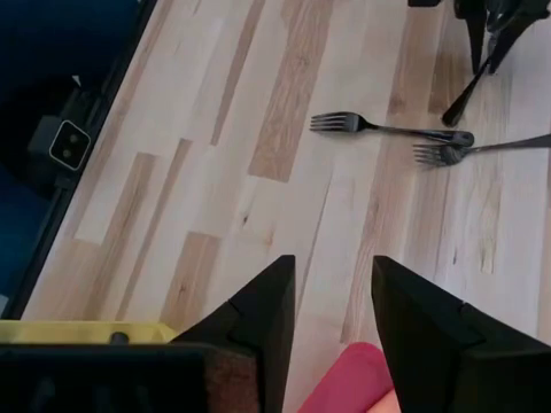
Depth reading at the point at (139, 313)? around 0.384 meters
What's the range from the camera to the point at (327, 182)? around 0.400 meters
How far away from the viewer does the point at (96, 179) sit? around 0.435 meters
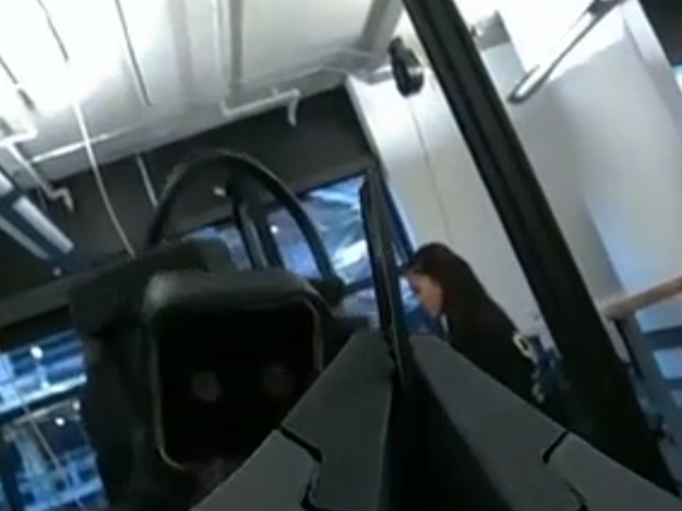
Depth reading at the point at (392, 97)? around 5.066 meters
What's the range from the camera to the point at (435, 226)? around 4.860 meters
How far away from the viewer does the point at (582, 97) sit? around 4.832 meters
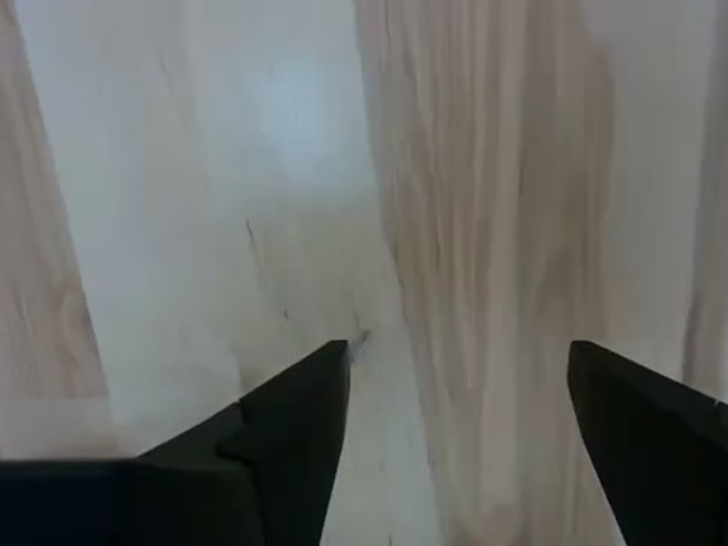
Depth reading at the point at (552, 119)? around 0.124 meters
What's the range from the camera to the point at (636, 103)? around 0.120 meters
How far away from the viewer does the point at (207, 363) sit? around 0.158 meters
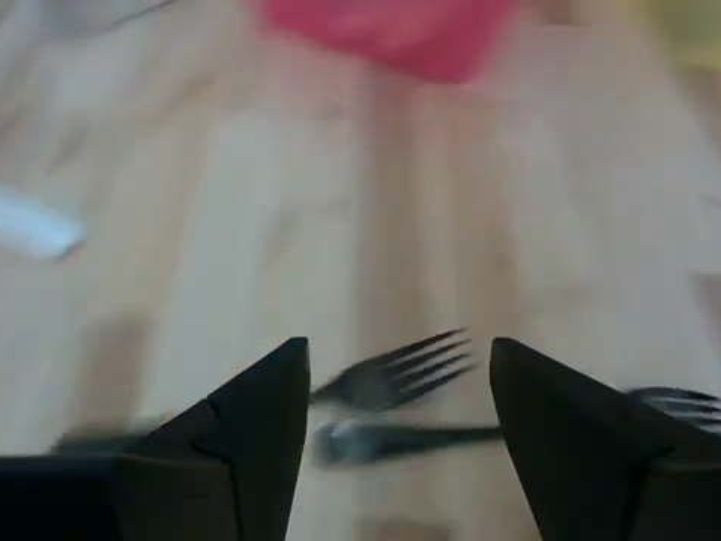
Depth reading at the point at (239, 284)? around 0.236 meters
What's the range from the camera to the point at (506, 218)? around 0.264 meters
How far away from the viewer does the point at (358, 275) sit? around 0.241 meters
